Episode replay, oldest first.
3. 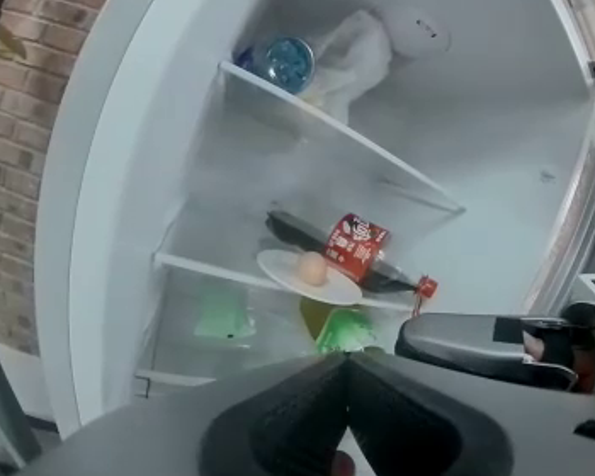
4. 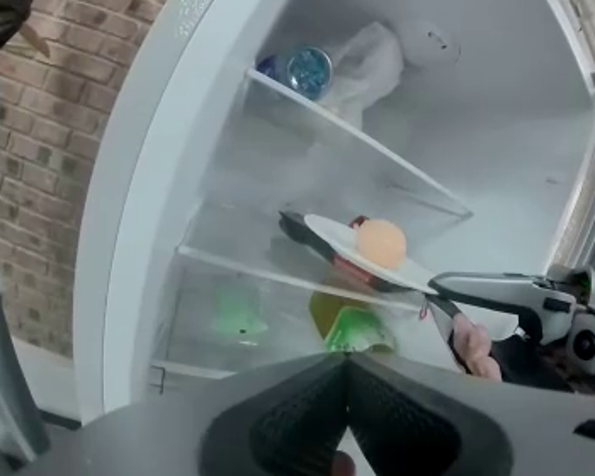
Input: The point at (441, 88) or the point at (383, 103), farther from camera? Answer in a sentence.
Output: The point at (383, 103) is further away.
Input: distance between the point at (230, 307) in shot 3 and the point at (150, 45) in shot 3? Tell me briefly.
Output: About 0.442 meters, straight-line.
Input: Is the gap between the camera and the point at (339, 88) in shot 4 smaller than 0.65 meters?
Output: Yes.
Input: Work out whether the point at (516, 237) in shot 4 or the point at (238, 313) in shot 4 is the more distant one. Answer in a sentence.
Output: The point at (238, 313) in shot 4, it's more distant.
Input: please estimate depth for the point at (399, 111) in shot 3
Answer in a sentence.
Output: I'd say 0.558 meters.
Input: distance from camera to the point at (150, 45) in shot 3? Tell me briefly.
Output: About 0.086 meters.
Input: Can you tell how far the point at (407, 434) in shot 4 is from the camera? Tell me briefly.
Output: Depth: 0.069 meters.
